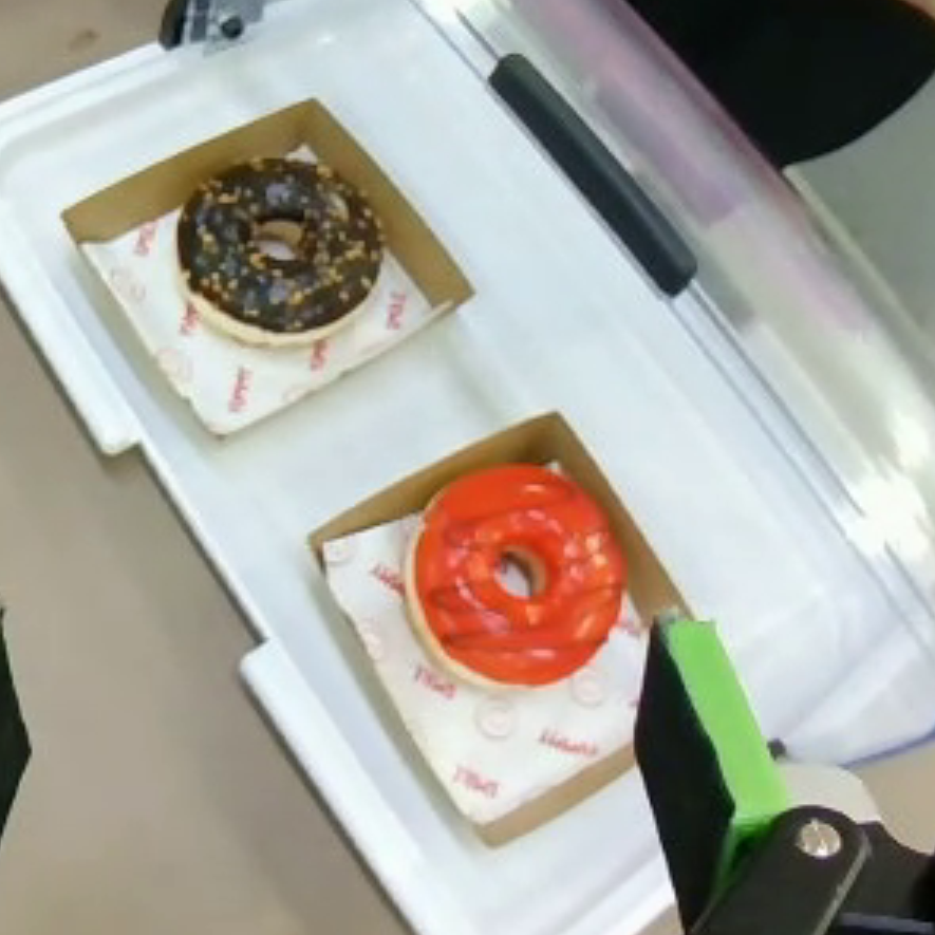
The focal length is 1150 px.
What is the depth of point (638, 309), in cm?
56.0
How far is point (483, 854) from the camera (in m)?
0.417
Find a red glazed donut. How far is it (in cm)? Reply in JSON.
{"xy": [505, 518], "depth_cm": 45.7}
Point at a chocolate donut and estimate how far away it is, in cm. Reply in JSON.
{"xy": [280, 239], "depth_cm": 51.0}
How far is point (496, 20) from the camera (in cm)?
38.3
